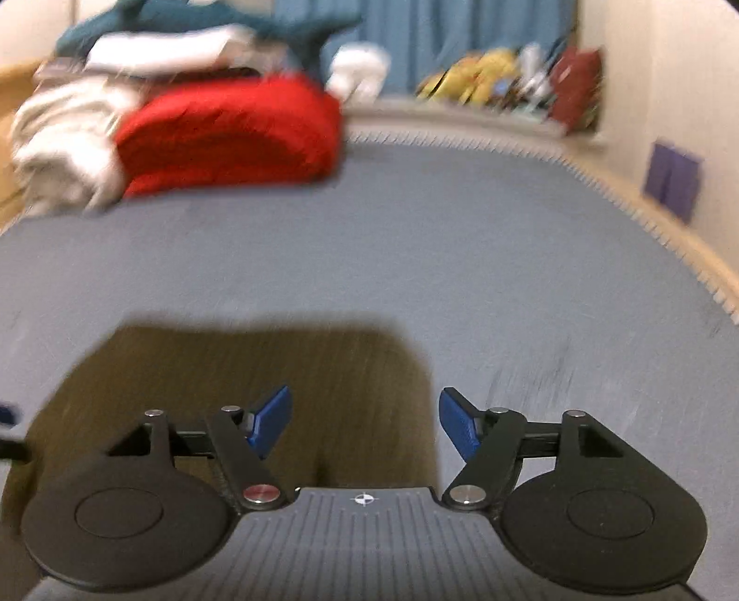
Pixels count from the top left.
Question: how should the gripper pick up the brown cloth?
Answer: Pinch a raised fold of the fabric between the fingers and lift slowly so it doesn't slip out.

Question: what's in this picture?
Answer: A black gripper with blue tips is over a brown piece of fabric on a grey bed-like surface, with folded bedding and soft toys at the back.

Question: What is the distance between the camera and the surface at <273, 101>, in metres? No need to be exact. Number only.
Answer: 0.65

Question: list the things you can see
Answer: brown cloth, red bundle, folded bedding, soft toys, blue curtain, gripper

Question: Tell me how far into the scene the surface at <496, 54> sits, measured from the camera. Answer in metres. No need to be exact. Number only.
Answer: 1.08

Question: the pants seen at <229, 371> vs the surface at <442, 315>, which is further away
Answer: surface at <442, 315>

